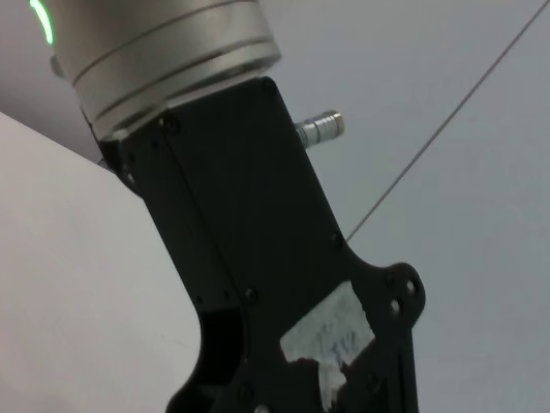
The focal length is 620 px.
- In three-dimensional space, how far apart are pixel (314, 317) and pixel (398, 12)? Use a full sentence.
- The estimated distance from pixel (398, 12) to pixel (314, 317) is 19.7 in.
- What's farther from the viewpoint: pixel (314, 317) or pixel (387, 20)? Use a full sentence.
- Checking pixel (314, 317) against pixel (387, 20), the farther from the camera turns out to be pixel (387, 20).
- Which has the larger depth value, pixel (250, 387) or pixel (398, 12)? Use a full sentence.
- Comparing how far pixel (250, 387) and pixel (398, 12) are from the camera, the farther is pixel (398, 12).
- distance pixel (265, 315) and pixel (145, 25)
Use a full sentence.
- Pixel (145, 25) lies at a distance from pixel (265, 315) of about 2.2 in.
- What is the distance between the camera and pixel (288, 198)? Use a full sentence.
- From the lens, pixel (288, 198) is about 4.8 in away.
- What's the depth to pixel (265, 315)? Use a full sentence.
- The scene depth at pixel (265, 315) is 4.6 in.
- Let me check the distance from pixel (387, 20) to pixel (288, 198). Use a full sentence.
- distance from pixel (387, 20) to pixel (288, 198) is roughly 19.4 in
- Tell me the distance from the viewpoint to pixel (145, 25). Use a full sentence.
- The photo places pixel (145, 25) at a depth of 4.2 in.
